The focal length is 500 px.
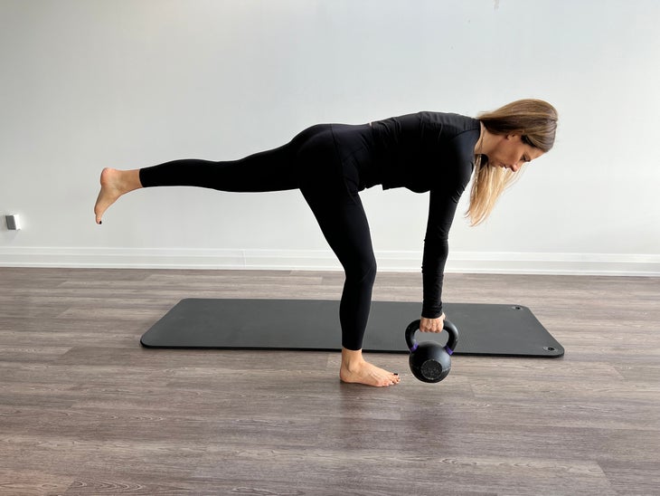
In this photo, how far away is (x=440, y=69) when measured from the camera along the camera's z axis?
297 centimetres

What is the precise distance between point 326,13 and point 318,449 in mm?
2455

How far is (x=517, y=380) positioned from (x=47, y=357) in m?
1.87

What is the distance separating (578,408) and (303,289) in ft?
5.28

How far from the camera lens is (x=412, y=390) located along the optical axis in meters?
1.82

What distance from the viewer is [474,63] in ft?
9.67

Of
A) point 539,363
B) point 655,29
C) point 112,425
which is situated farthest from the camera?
point 655,29

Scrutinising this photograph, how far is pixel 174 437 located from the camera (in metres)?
1.55

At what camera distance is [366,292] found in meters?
1.75

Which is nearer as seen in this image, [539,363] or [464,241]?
[539,363]

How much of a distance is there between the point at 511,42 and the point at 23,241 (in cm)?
336

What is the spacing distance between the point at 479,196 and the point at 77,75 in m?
2.65

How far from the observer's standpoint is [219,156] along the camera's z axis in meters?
3.19

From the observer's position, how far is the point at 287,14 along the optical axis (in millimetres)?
2975

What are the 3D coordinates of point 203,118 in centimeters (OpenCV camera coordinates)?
(-79, -81, 315)

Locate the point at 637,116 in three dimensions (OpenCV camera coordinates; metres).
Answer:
(1.80, -0.77, 2.95)

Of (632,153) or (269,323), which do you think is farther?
(632,153)

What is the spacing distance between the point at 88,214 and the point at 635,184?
11.3 feet

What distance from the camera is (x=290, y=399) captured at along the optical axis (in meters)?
1.76

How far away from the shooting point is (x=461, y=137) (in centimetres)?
156

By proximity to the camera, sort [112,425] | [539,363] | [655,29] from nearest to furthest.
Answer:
[112,425]
[539,363]
[655,29]

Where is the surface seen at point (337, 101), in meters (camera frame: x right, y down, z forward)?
(0.05, -0.89, 3.06)

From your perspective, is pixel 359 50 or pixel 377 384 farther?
pixel 359 50
